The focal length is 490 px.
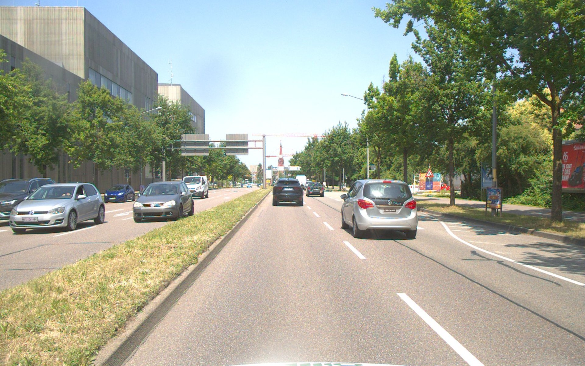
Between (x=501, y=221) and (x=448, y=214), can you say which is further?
(x=448, y=214)

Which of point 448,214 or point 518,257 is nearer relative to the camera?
point 518,257

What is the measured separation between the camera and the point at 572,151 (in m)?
27.8

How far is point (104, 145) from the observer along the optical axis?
1727 inches

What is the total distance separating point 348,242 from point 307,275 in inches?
173

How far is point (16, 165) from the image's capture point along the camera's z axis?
44229 millimetres

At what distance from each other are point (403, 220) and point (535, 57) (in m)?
6.48

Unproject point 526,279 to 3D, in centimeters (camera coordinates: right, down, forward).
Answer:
(364, 151, 782)

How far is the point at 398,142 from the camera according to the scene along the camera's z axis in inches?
1468

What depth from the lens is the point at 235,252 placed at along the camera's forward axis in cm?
1056

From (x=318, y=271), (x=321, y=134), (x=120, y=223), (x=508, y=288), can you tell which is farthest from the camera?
(x=321, y=134)

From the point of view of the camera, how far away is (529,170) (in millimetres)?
34129

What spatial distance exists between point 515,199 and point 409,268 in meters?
25.6

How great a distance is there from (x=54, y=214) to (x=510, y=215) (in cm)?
1738

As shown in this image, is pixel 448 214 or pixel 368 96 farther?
pixel 368 96

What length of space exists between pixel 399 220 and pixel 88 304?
29.1 ft

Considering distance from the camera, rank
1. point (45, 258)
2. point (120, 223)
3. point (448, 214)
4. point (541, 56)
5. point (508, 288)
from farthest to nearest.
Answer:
1. point (448, 214)
2. point (120, 223)
3. point (541, 56)
4. point (45, 258)
5. point (508, 288)

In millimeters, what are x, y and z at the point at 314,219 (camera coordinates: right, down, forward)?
(706, 1501, 19862)

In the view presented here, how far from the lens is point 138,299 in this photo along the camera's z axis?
5.29 metres

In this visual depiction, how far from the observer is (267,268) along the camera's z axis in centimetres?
858

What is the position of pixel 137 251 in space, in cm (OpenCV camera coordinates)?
(-284, 121, 873)

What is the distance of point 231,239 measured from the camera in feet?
41.4

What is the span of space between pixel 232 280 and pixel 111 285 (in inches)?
84.5
